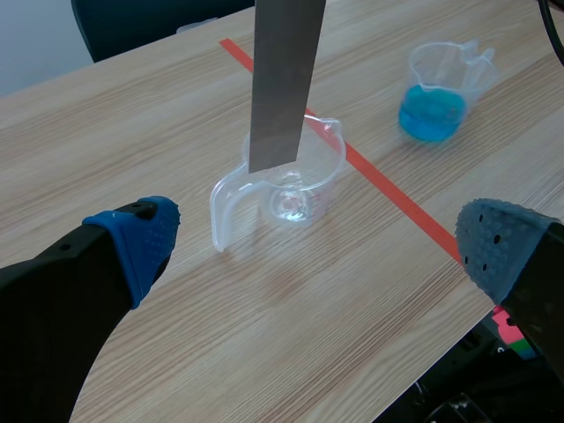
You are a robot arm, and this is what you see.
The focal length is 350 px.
**Question:** Can you tell how far the spot at <363, 185> is from the camera (centimetres)? A rough figure will do. Reply in plain English.
**Answer:** It's roughly 39 centimetres from the lens.

**Question:** If you measured straight from the spot at <313, 137> to the spot at <538, 143> with a ruler, what would you get (centimetres)? A rough figure will do. Reply in plain English.
**Answer:** My estimate is 31 centimetres.

**Question:** What is the depth value of the spot at <256, 248> (centimetres)? A rough figure will do. Reply in plain English.
**Answer:** Somewhere near 35 centimetres.

**Question:** Check: the spot at <313, 137> nearer than 80 centimetres to camera? (Y/N)
**Answer:** Y.

